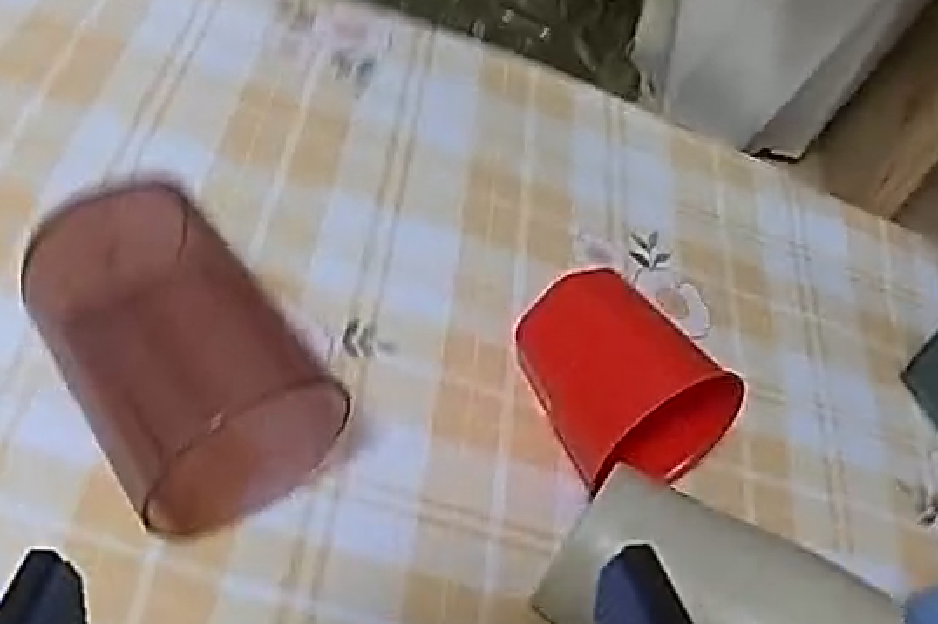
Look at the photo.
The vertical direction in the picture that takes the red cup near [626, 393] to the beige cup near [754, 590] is down.
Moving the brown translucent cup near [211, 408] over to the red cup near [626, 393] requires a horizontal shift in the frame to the right.
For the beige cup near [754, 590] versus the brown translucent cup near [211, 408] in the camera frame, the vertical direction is down.
